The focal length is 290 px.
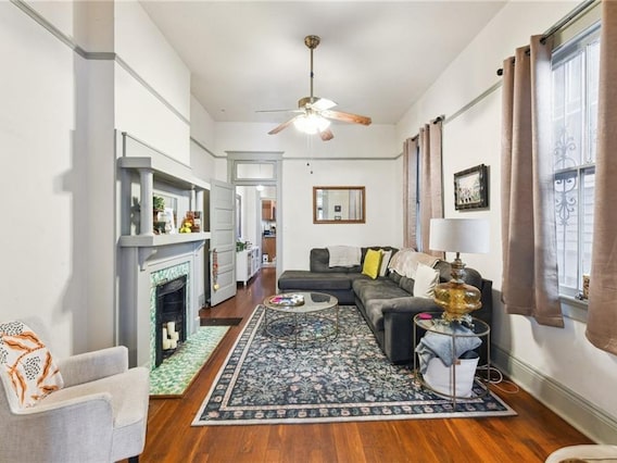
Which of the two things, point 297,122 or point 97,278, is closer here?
point 97,278

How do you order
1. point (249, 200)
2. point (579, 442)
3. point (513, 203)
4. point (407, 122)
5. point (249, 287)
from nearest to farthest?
1. point (579, 442)
2. point (513, 203)
3. point (407, 122)
4. point (249, 287)
5. point (249, 200)

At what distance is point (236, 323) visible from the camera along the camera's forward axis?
398cm

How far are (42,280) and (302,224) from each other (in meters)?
4.13

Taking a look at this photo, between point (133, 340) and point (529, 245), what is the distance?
318 centimetres

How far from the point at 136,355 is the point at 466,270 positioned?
300 centimetres

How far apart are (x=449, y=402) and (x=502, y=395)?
48 centimetres

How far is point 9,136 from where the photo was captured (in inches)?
66.2

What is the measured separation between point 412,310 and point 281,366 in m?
1.30

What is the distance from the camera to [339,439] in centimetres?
180

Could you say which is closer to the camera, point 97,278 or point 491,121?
point 97,278

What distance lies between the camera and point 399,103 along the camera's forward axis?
15.4 ft

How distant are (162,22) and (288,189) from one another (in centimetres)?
326

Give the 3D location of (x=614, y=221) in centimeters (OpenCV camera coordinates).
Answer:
(166, -6, 155)

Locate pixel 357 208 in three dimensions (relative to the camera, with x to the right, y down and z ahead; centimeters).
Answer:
(98, -47, 574)

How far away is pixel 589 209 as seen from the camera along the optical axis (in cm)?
192

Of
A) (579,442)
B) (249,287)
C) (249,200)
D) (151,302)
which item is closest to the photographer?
(579,442)

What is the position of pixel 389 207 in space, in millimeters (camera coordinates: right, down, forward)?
(1600, -487, 5734)

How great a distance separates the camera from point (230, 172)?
5.58 meters

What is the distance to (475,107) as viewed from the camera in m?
3.02

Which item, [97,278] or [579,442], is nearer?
[579,442]

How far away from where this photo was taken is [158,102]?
9.51 feet

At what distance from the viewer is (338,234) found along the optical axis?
5.72 metres
